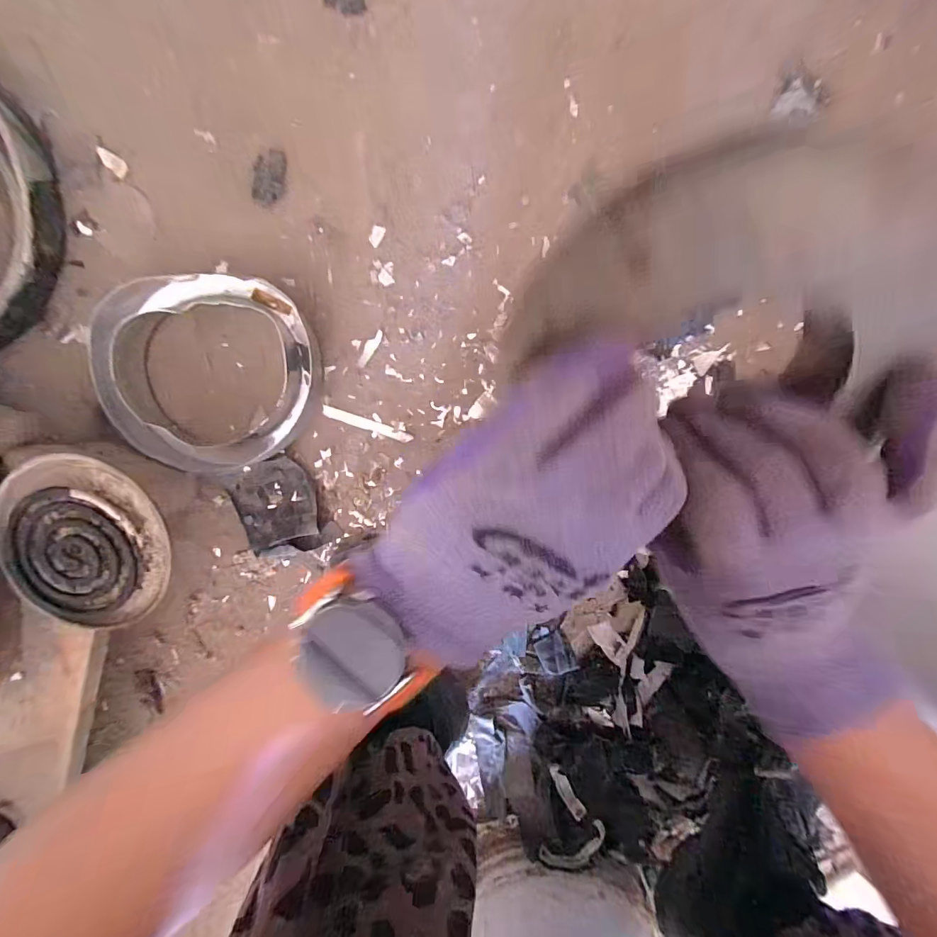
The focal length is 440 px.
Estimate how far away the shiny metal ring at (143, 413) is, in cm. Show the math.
Opposite edges: (89, 372), (321, 372)
Real size ≈ 23.5 cm
Size in pixels = 321 - 89 = 232 px
Depth = focal length · real size / size in pixels = 440 · 23.5 / 232 = 44.6 cm
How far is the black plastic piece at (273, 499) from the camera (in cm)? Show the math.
Opposite edges: (267, 459), (305, 550)
Real size ≈ 10.8 cm
Size in pixels = √((305 - 267)² + (550 - 459)²) = 99 px
Depth = focal length · real size / size in pixels = 440 · 10.8 / 99 = 48.0 cm
